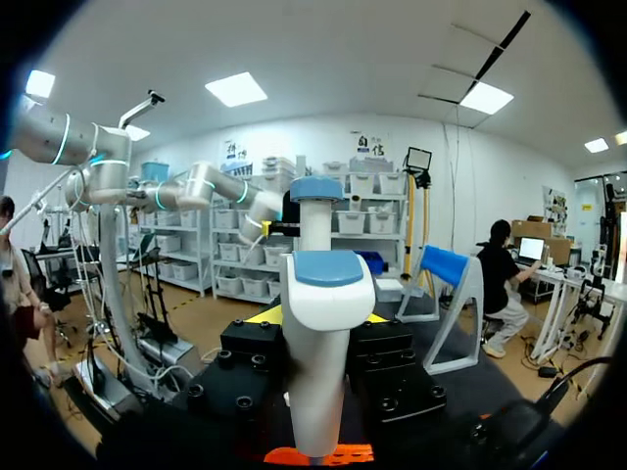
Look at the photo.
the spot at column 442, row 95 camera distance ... 1.8 meters.
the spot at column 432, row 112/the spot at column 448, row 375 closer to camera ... The spot at column 448, row 375.
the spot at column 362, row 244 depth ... 2.7 meters.
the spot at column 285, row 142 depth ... 2.8 meters.
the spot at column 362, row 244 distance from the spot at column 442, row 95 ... 2.2 meters.
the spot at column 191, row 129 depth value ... 2.8 meters.
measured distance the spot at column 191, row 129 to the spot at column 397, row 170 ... 3.4 meters.
